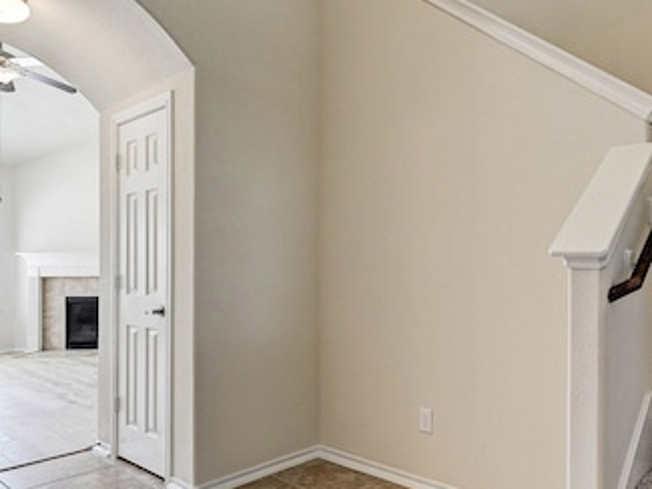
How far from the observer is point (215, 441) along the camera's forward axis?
9.62 feet

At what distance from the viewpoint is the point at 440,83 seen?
2.69 m

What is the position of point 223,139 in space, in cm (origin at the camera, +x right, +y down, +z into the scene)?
(-49, -55, 299)

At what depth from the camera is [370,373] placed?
9.91 ft

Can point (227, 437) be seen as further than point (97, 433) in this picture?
No

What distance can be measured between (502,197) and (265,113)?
1469mm

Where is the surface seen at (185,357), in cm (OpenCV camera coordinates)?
(-67, 58, 293)

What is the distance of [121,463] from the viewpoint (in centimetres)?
349

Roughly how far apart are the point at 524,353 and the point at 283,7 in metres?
2.41

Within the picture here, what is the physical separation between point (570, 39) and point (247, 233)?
238 centimetres

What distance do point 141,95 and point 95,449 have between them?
2253mm

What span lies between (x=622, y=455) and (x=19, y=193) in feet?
30.9

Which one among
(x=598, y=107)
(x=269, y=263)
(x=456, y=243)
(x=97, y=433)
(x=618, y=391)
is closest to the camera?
(x=618, y=391)

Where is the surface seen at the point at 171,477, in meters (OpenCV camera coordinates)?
(-0.77, 1.23, 3.01)

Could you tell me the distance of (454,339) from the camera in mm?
2572

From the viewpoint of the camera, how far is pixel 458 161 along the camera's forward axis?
2.58 metres

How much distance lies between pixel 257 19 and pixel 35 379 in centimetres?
506

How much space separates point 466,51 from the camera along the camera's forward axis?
2564 millimetres

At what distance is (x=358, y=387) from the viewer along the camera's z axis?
3092 mm

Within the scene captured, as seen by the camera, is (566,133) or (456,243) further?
(456,243)

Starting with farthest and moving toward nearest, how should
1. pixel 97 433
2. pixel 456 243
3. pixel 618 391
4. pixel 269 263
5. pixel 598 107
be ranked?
pixel 97 433
pixel 269 263
pixel 456 243
pixel 598 107
pixel 618 391

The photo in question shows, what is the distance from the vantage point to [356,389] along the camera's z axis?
3104 mm

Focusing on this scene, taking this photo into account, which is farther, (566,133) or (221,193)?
(221,193)
